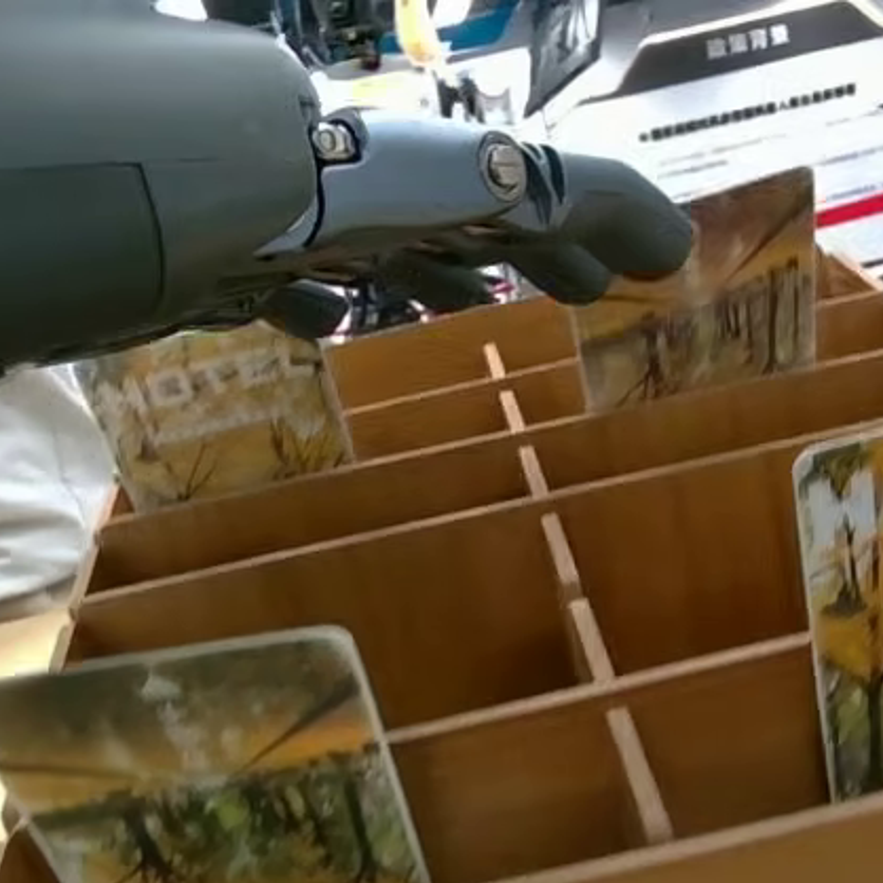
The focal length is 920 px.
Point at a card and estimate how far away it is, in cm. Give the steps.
Pixel: (191, 761)
Edges: (32, 826), (388, 752)
Size in the image = √((388 − 32)² + (826 − 752)²) = 364 px
Physical size ≈ 5.1 cm
Distance = focal length × physical size / size in the image = 920 × 5.1 / 364 = 12.9 cm
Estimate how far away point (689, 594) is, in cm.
19.6
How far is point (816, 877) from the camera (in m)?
0.121
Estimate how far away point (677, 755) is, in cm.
14.9
